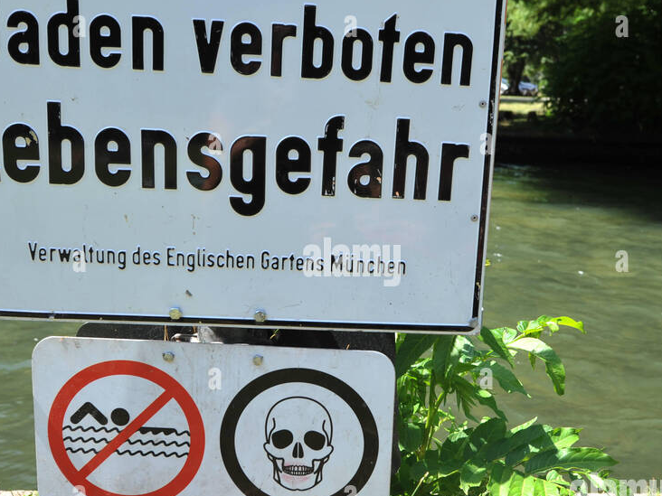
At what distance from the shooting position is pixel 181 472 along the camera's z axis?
2022 mm

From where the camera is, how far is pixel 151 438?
2.01 metres

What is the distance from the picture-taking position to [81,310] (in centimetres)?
193

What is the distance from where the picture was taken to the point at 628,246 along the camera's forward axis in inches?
425

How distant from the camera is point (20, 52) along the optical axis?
74.2 inches

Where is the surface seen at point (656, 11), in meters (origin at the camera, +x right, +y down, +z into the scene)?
(7.64, -5.55, 21.07)

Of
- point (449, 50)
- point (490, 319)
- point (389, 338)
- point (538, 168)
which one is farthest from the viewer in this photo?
point (538, 168)

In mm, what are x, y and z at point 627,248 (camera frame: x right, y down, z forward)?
(3563, 13, 10620)

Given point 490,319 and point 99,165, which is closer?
point 99,165

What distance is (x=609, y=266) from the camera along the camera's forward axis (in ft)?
31.5

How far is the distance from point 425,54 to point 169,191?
612mm

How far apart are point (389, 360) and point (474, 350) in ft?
1.98

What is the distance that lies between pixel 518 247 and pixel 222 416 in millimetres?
8673

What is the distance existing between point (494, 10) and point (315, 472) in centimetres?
109

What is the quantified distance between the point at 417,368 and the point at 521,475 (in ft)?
2.04

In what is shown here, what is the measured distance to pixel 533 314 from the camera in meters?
7.68

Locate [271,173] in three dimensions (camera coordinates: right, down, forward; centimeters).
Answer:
(-13, -16, 191)

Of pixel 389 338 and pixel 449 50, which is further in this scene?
pixel 389 338

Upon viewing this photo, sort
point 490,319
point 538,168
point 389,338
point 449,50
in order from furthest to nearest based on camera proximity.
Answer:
point 538,168 > point 490,319 > point 389,338 > point 449,50

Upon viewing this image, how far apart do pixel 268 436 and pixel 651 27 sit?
20903 millimetres

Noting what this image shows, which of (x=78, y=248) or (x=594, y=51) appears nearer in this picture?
(x=78, y=248)

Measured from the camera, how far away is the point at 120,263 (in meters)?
1.92

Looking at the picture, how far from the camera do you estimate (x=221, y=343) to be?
6.72ft
